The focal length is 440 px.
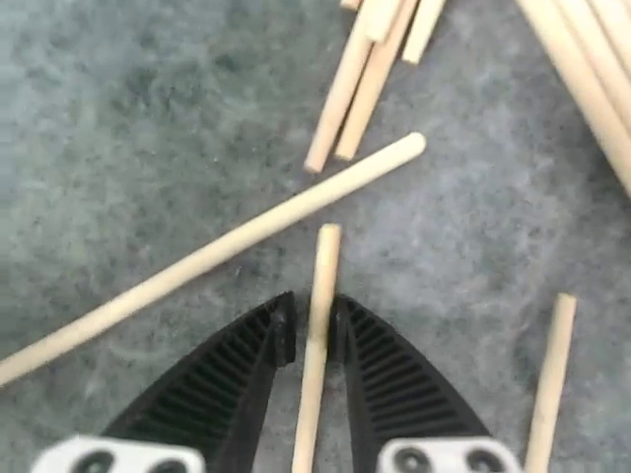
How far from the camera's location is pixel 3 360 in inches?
4.74

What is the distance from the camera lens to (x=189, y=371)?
0.09 meters

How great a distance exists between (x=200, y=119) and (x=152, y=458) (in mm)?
78

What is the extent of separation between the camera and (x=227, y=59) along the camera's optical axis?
0.11m

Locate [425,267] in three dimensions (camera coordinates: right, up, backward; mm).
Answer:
(27, -8, -119)

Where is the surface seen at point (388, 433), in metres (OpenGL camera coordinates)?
(0.012, -0.036, -0.081)

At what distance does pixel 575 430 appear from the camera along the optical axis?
4.97 inches

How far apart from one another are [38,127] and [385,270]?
0.10 m

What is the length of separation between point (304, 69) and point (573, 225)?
0.08 m

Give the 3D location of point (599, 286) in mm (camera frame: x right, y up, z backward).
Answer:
(74, -13, -120)

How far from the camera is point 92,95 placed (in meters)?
0.11

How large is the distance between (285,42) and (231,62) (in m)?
0.01

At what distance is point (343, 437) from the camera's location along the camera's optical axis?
0.415 feet

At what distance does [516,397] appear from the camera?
0.409 feet

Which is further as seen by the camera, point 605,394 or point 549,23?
point 605,394

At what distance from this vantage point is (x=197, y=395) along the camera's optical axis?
0.290 feet

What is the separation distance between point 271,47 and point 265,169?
30mm

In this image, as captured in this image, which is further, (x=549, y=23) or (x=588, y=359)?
(x=588, y=359)

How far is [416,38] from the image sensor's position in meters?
0.11

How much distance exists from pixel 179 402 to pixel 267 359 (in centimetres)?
2.3
